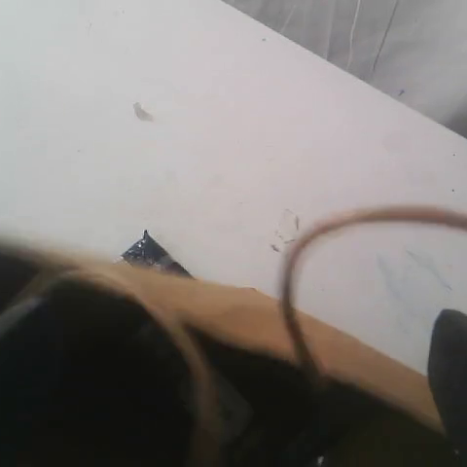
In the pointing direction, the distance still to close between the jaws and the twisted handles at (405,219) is 13.4 inches.
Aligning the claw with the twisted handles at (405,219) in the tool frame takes 6.3 inches to the right and 4.0 inches down.
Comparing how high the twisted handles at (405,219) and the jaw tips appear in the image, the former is higher.
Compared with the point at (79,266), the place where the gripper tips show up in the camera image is lower.
